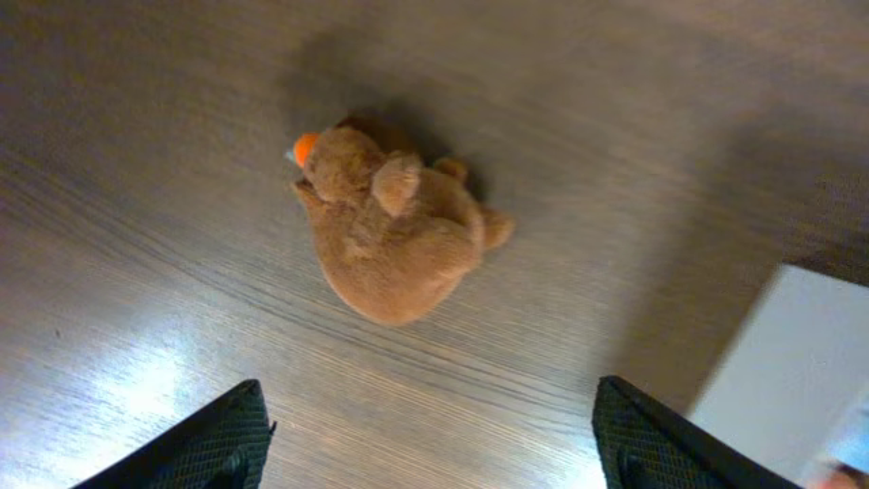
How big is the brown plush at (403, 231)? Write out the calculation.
Real span ≈ 10.8 cm
Edge pixels: (316, 138), (455, 287)
Span in pixels = √((455 − 316)² + (287 − 138)²) = 204 px
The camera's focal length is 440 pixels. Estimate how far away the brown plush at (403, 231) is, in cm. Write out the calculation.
Depth = focal length × real span / span in pixels = 440 × 10.8 / 204 = 23.3 cm
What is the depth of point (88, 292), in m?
0.326
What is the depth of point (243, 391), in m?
0.086
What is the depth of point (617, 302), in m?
0.294
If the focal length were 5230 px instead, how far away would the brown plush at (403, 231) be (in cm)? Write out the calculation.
Depth = focal length × real span / span in pixels = 5230 × 10.8 / 204 = 276.9 cm
